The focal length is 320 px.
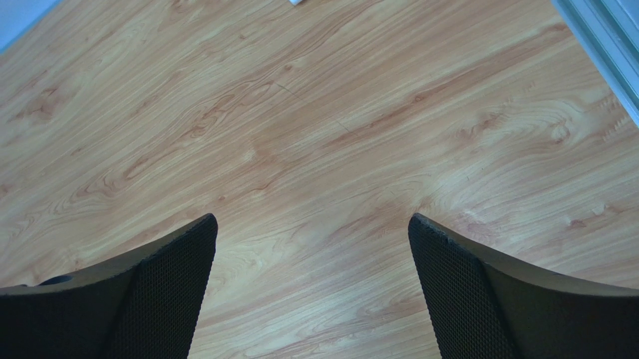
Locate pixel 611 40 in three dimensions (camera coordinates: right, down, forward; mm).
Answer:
(267, -124, 288)

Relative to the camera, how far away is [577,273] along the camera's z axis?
0.284 meters

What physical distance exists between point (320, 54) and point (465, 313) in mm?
343

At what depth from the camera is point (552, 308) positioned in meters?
0.059

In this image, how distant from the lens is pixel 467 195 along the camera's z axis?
0.317 m

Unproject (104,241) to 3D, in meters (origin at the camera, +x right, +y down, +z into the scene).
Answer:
(-0.311, 0.093, 0.471)

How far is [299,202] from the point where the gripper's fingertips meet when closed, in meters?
0.226

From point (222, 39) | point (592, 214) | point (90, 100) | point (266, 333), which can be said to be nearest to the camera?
point (592, 214)

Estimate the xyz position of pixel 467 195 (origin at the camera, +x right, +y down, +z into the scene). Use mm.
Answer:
(150, 17, 317)

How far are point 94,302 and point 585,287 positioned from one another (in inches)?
3.98

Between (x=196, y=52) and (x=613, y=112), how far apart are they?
47.0cm

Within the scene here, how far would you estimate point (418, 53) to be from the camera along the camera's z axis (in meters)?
0.343

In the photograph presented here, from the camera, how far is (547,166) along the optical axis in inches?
11.69

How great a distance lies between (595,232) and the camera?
282 mm

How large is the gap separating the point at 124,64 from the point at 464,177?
499 millimetres

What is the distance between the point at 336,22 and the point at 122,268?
14.38 inches

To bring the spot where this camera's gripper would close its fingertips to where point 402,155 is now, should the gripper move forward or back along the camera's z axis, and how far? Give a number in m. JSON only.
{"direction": "forward", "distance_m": 0.191}

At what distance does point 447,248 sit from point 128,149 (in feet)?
1.599

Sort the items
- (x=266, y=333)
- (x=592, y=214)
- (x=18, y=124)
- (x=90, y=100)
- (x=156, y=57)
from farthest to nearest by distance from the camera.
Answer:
(x=18, y=124)
(x=90, y=100)
(x=156, y=57)
(x=266, y=333)
(x=592, y=214)

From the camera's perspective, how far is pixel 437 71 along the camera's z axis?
0.335 m

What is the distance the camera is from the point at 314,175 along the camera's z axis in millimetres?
371

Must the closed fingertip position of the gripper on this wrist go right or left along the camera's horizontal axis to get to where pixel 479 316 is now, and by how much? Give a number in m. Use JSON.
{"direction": "right", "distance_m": 0.044}

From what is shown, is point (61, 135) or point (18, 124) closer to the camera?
point (61, 135)

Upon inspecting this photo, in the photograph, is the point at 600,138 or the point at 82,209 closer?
the point at 600,138

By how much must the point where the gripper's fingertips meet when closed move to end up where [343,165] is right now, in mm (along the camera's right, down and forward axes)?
(32, -31, 211)

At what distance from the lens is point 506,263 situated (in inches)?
3.42

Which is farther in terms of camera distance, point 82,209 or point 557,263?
point 82,209
